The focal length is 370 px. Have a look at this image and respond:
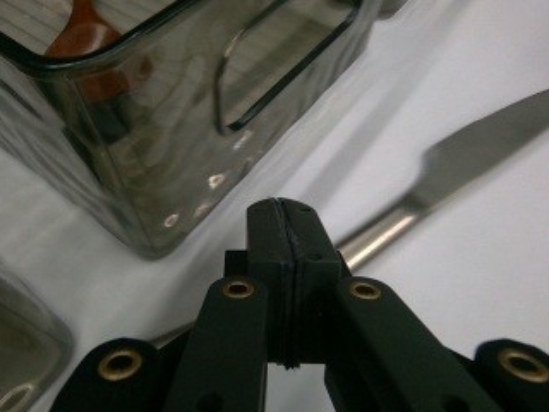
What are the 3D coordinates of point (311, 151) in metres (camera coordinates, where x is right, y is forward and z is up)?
(0.014, 0.151, 0.022)

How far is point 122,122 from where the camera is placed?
7.2 cm

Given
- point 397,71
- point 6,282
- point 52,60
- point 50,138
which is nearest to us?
point 52,60

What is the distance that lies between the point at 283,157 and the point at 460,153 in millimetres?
69

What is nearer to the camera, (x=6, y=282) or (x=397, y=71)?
(x=6, y=282)

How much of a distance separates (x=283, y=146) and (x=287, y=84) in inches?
1.20

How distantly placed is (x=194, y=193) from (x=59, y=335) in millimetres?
55

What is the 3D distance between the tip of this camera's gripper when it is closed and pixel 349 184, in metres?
0.044

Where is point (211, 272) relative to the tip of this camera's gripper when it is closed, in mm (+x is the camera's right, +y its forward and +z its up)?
(-21, 7, -14)

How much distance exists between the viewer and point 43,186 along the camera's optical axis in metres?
0.133

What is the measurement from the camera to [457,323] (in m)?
0.120

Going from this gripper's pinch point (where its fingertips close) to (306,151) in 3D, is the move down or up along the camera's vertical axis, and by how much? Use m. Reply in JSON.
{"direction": "up", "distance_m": 0.029}

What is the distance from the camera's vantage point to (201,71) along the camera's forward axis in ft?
0.271

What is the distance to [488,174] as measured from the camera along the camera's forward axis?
151 mm

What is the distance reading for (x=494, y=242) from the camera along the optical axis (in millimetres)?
136

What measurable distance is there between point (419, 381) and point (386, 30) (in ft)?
0.625

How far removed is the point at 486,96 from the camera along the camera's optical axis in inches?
6.92

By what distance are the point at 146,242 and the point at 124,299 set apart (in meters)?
0.020

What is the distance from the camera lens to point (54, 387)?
3.92 inches

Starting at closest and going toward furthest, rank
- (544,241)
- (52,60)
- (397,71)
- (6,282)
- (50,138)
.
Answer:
(52,60), (50,138), (6,282), (544,241), (397,71)

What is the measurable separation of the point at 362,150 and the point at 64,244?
117 millimetres

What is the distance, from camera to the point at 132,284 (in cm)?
11.7

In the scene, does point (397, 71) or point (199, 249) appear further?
point (397, 71)

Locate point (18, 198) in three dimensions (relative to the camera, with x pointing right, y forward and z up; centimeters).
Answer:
(-9.5, 12.9, 0.3)

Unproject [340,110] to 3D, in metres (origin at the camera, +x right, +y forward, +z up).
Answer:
(0.028, 0.164, 0.041)

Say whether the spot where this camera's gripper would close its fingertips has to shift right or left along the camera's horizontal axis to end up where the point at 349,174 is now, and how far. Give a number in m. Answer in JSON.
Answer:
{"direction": "right", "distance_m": 0.028}

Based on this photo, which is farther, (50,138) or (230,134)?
(230,134)
